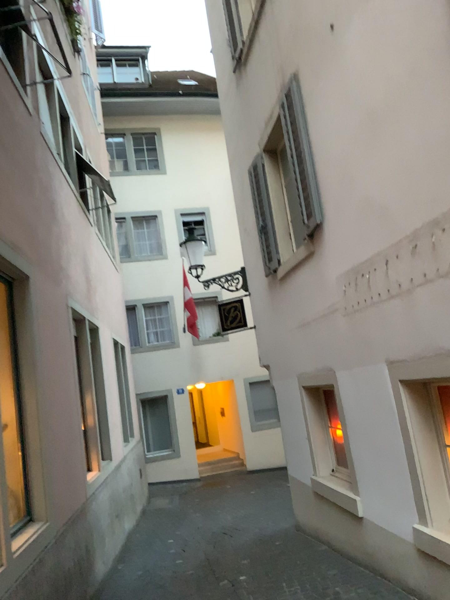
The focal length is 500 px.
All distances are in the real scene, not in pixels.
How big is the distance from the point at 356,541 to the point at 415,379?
2.12 m

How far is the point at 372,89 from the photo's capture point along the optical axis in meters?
3.51

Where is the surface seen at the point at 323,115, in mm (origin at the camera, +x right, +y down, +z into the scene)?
(877, -1576, 4414)

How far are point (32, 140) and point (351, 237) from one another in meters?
3.21

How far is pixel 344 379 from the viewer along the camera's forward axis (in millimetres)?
4621

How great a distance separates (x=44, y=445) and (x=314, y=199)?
10.7 feet

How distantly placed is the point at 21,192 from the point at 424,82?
338cm

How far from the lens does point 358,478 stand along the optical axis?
4555 mm

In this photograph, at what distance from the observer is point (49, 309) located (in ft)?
15.9

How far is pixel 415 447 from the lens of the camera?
3.58m

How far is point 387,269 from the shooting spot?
3.60 m

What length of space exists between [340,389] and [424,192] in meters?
2.33

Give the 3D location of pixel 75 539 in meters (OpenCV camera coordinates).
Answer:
(-1.35, 2.22, 4.53)

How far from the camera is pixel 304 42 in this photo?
15.6ft

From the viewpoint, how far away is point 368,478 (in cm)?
438

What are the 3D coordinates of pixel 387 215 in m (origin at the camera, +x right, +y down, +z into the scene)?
(1.15, -0.55, 3.52)

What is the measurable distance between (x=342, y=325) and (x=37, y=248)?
2925 millimetres

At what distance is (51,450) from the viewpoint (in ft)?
14.1
